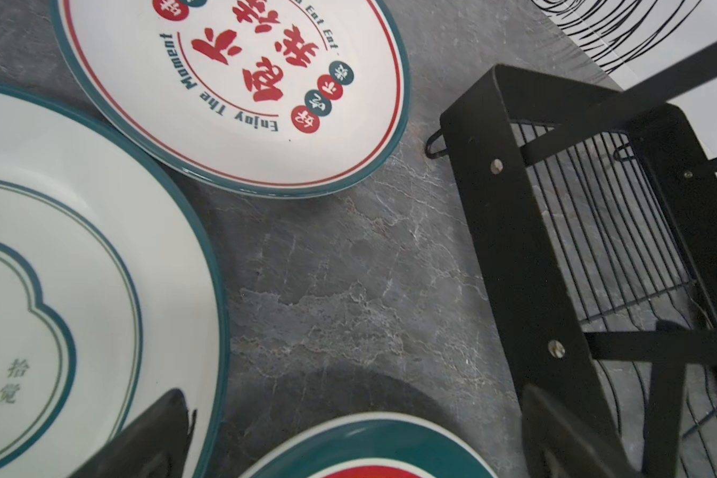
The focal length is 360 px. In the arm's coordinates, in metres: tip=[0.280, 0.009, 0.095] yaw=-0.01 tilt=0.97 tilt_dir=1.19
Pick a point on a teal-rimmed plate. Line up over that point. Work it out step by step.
Teal-rimmed plate: at (39, 303)
Spot straight below the gripper: (269, 383)
Offset right in the image ≈ -0.094 m
Offset up in the image ≈ 0.028 m
Image right, in the arm's axes = (cos(yaw), sin(yaw)) = (cos(-0.01), sin(-0.01)) = (1.000, -0.010)
Image up, in the arm's axes = (-sin(yaw), cos(yaw)) = (0.010, 1.000)
Move = offset right · image right + offset up · image up = -0.094 · (1.000, -0.010) + 0.028 · (0.010, 1.000) = (-0.094, 0.029) m
Goal = tip + move = (0.280, 0.009) + (-0.094, 0.029) = (0.186, 0.038) m
Length of the move = √((-0.094)² + 0.029²) = 0.098 m
Already lined up (within 0.02 m)? 0.098 ≥ 0.02, so no
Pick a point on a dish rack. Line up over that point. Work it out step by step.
Dish rack: at (635, 305)
Spot straight below the gripper: (269, 383)
Offset right in the image ≈ 0.331 m
Offset up in the image ≈ 0.051 m
Image right, in the arm's axes = (cos(yaw), sin(yaw)) = (cos(-0.01), sin(-0.01)) = (1.000, -0.010)
Image up, in the arm's axes = (-sin(yaw), cos(yaw)) = (0.010, 1.000)
Move = offset right · image right + offset up · image up = 0.331 · (1.000, -0.010) + 0.051 · (0.010, 1.000) = (0.332, 0.048) m
Goal = tip + move = (0.280, 0.009) + (0.332, 0.048) = (0.612, 0.057) m
Length of the move = √(0.332² + 0.048²) = 0.335 m
Already lined up (within 0.02 m)? 0.335 ≥ 0.02, so no
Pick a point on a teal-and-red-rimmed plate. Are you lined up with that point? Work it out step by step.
Teal-and-red-rimmed plate: at (230, 43)
Spot straight below the gripper: (269, 383)
Offset right in the image ≈ -0.042 m
Offset up in the image ≈ 0.177 m
Image right, in the arm's axes = (cos(yaw), sin(yaw)) = (cos(-0.01), sin(-0.01)) = (1.000, -0.010)
Image up, in the arm's axes = (-sin(yaw), cos(yaw)) = (0.010, 1.000)
Move = offset right · image right + offset up · image up = -0.042 · (1.000, -0.010) + 0.177 · (0.010, 1.000) = (-0.040, 0.177) m
Goal = tip + move = (0.280, 0.009) + (-0.040, 0.177) = (0.240, 0.186) m
Length of the move = √((-0.040)² + 0.177²) = 0.181 m
Lined up (within 0.02 m)? 0.181 ≥ 0.02, so no
